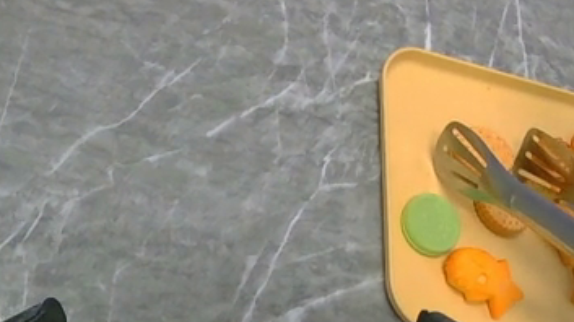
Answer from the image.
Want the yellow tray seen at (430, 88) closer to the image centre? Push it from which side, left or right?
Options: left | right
right
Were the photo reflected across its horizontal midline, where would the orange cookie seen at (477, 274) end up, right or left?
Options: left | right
right
